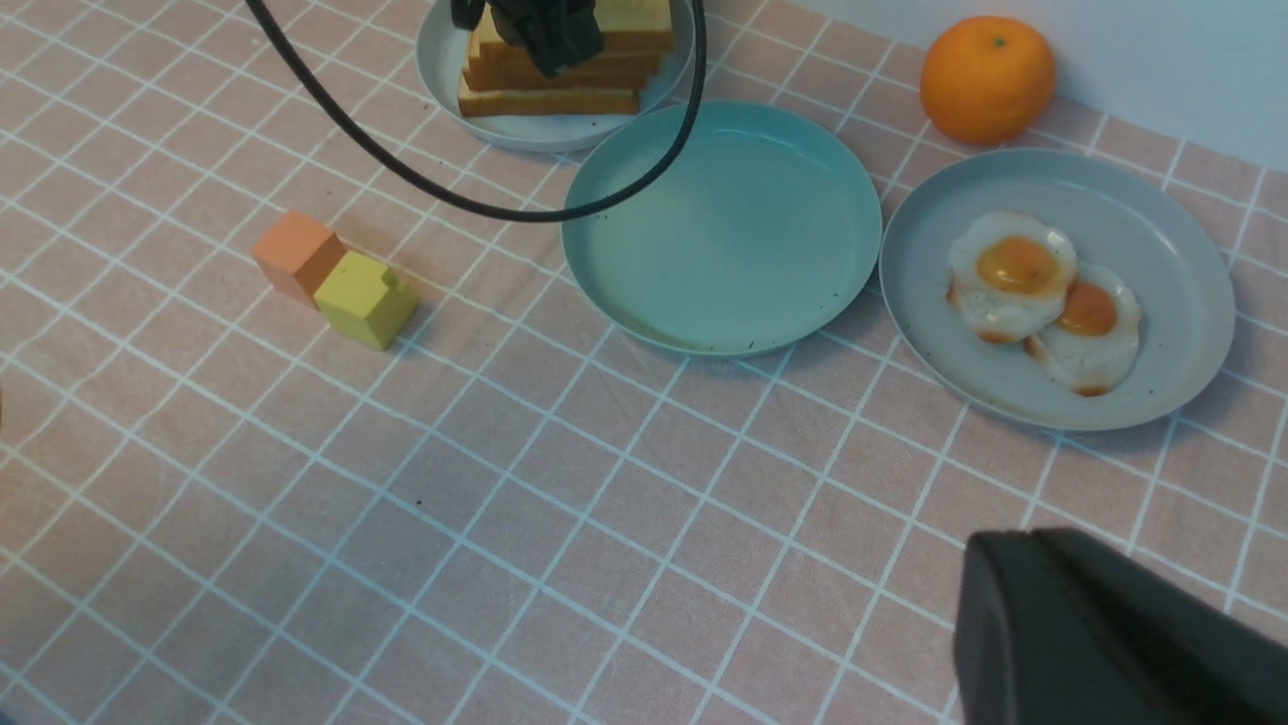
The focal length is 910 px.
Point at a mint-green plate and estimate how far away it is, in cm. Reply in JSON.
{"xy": [721, 263], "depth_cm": 53.7}
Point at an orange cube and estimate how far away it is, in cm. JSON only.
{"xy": [297, 253], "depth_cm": 51.1}
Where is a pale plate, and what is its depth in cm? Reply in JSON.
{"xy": [1133, 230], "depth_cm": 53.2}
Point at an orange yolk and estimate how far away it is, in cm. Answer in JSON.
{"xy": [1017, 268], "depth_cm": 50.8}
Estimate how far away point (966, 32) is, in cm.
54.9
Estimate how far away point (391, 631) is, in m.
0.44
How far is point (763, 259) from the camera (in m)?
0.54
